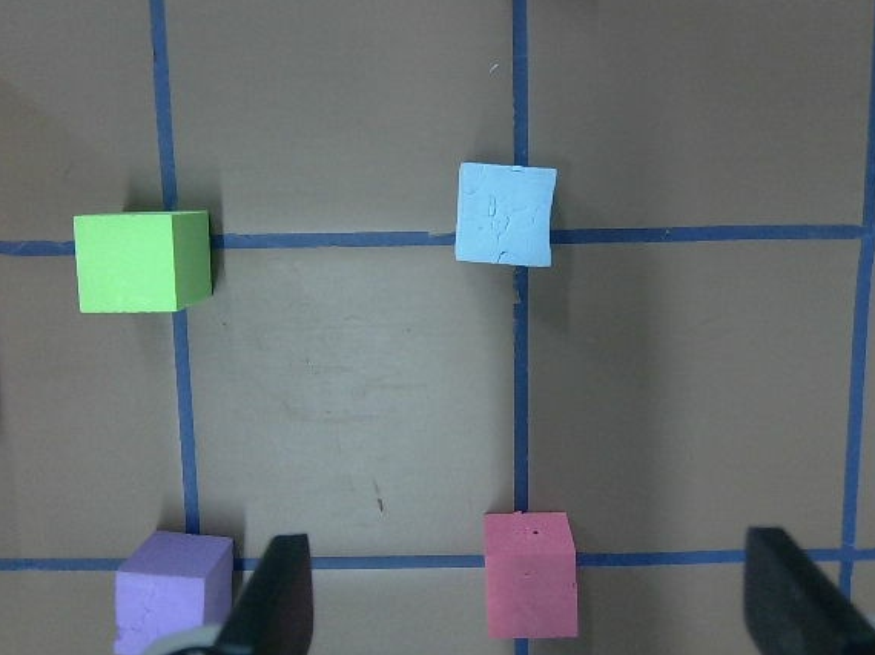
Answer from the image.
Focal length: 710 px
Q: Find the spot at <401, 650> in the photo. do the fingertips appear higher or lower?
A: higher
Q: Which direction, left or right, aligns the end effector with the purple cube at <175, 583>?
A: left
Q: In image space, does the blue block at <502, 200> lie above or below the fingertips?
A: above
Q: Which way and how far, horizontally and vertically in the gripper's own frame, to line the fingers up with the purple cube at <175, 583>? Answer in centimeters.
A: left 20.7 centimeters and down 16.9 centimeters
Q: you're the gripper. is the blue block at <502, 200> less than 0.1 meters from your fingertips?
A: no
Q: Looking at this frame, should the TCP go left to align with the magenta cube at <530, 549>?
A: no
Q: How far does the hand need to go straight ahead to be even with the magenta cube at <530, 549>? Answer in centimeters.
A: 29.6 centimeters
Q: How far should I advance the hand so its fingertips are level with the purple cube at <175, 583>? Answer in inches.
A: 11.4 inches
